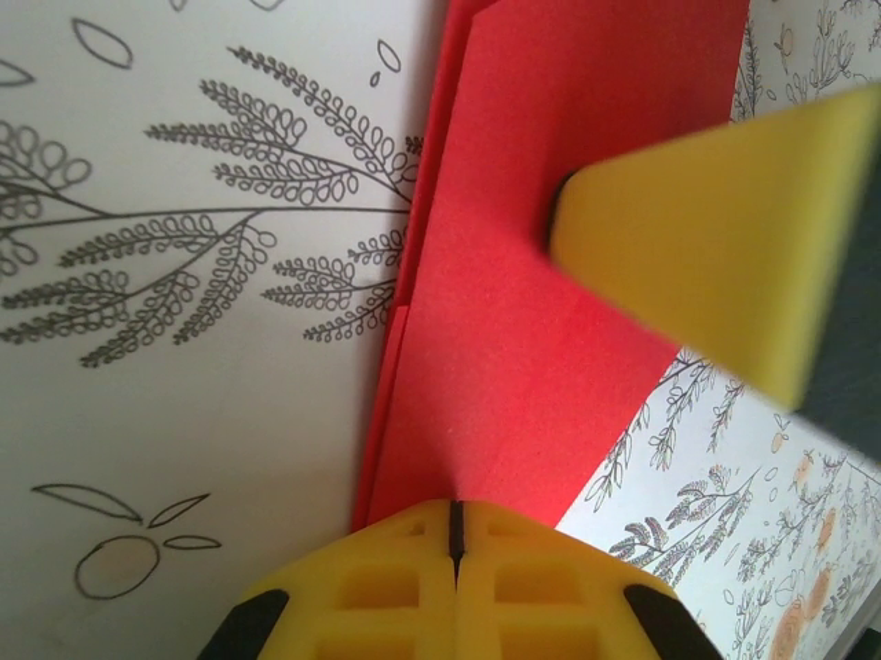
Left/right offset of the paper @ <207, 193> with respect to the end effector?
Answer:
3.0 centimetres to the left
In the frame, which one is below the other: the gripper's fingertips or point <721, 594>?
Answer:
point <721, 594>
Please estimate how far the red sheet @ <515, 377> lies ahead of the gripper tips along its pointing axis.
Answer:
~1.5 centimetres
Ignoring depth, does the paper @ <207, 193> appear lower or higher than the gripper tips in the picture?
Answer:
higher
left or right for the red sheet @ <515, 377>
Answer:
right
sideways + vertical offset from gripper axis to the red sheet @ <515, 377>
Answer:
1.1 centimetres to the right; 2.2 centimetres up
